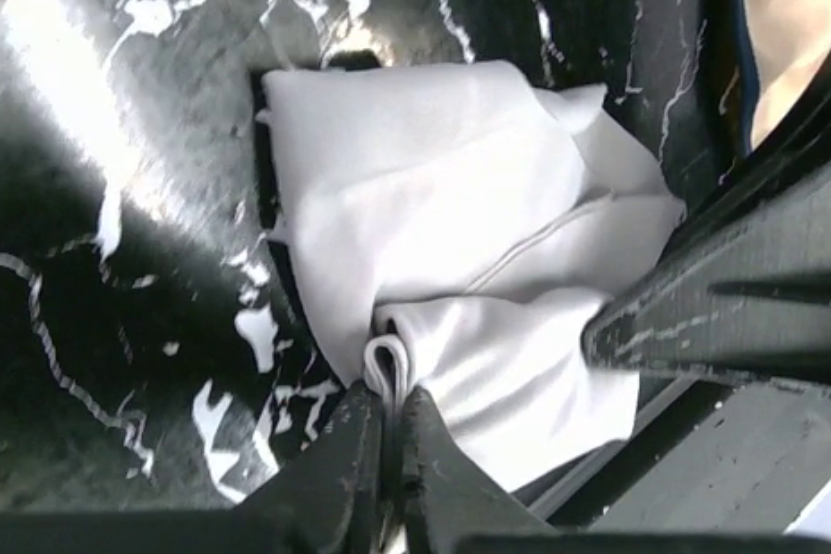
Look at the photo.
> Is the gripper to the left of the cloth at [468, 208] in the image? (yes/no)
Yes.
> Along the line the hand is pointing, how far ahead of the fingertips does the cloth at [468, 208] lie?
About 1.2 inches, forward only.
